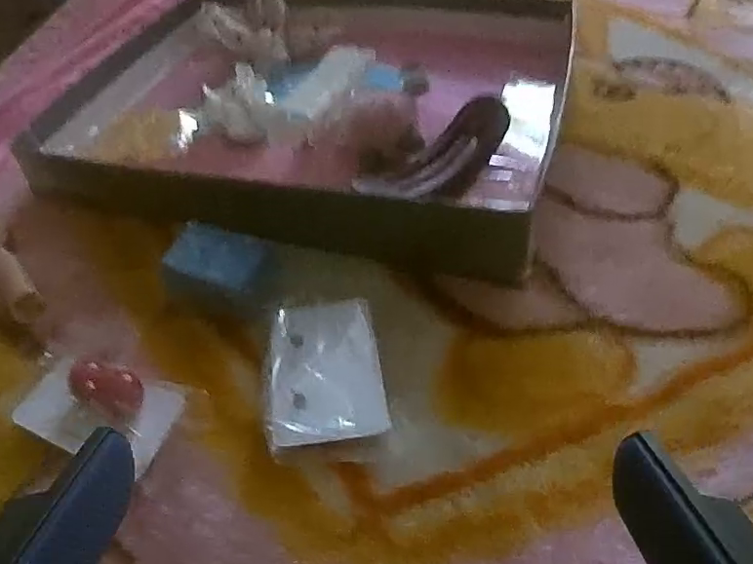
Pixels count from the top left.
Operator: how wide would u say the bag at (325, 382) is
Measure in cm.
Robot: Approximately 4.2 centimetres.
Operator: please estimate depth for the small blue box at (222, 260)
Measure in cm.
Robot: Around 23.7 centimetres.
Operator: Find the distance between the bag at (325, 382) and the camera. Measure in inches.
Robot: Roughly 8.2 inches from the viewpoint.
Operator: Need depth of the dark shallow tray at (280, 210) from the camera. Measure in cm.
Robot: About 25.7 centimetres.
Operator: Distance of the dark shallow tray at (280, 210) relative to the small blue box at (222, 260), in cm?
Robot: Approximately 3.6 centimetres.
